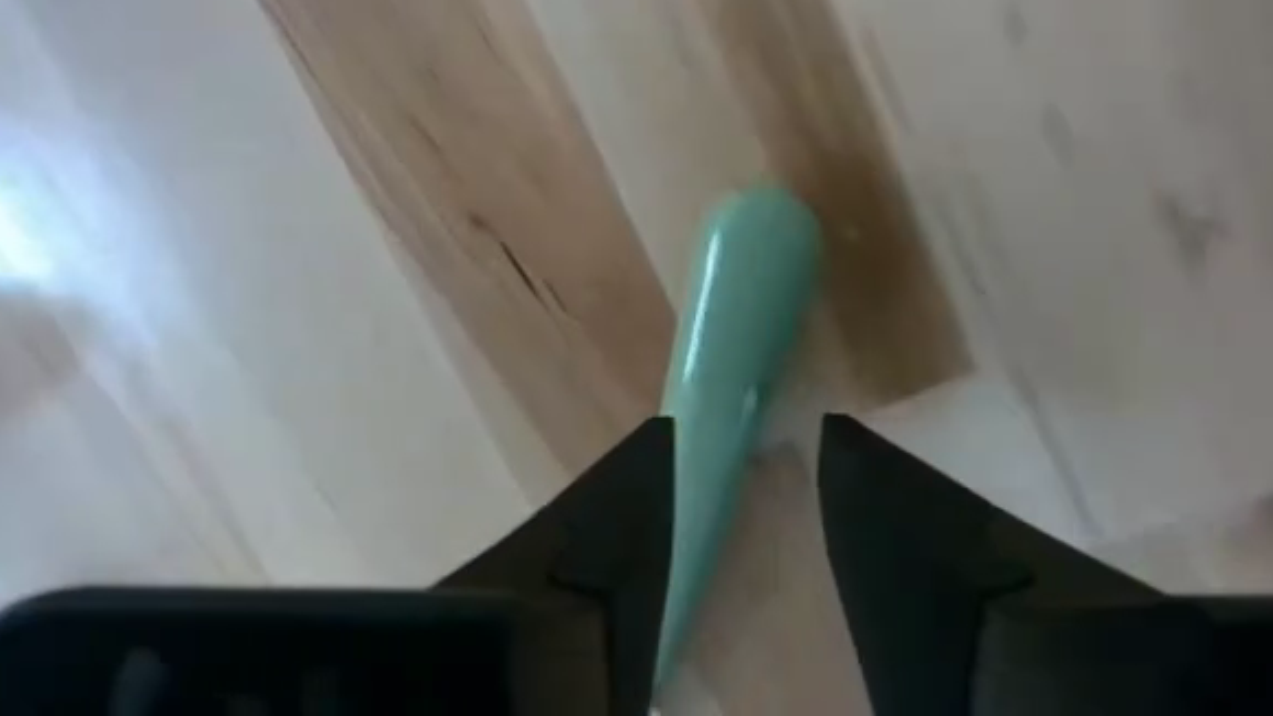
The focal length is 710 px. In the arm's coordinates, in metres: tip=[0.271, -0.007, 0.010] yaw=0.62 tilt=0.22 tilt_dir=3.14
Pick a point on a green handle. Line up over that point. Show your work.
Green handle: at (729, 367)
Where the gripper would land: (762, 428)
Error right in the image ≈ -0.005 m
Error up in the image ≈ 0.011 m
Image right, in the arm's axes = (cos(yaw), sin(yaw)) = (cos(0.62), sin(0.62)) = (0.814, 0.581)
Image up, in the arm's axes = (-sin(yaw), cos(yaw)) = (-0.581, 0.814)
Move = error right × image right + error up × image up = -0.005 × (0.814, 0.581) + 0.011 × (-0.581, 0.814) = (-0.010, 0.006) m
New position = tip + move = (0.271, -0.007) + (-0.010, 0.006) = (0.261, -0.001) m
Length of the move = √((-0.010)² + 0.006²) = 0.012 m
Already lined up (within 0.02 m)? 0.012 < 0.02, so yes
